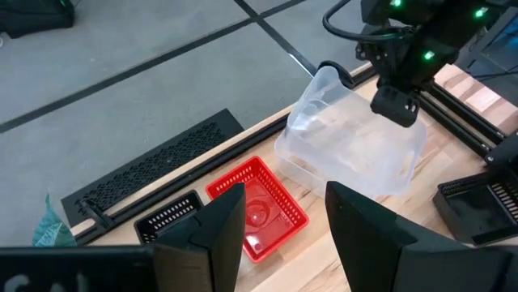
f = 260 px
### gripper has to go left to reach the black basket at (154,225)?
Yes

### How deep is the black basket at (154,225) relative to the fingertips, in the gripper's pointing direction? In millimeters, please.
Ignoring sideways offset, the black basket at (154,225) is ahead of the fingertips along the approach axis by 295 mm.

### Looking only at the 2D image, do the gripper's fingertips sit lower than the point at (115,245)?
No.

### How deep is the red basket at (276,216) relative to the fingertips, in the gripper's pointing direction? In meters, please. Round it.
Only counting the approach direction, the red basket at (276,216) is forward of the fingertip plane by 0.32 m.

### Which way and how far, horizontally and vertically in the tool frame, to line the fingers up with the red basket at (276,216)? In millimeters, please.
The sideways and vertical offset from the gripper's axis to the red basket at (276,216) is 16 mm right and 230 mm down.

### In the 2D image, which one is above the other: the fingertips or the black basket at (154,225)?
The fingertips appear above the black basket at (154,225) in the 2D image.

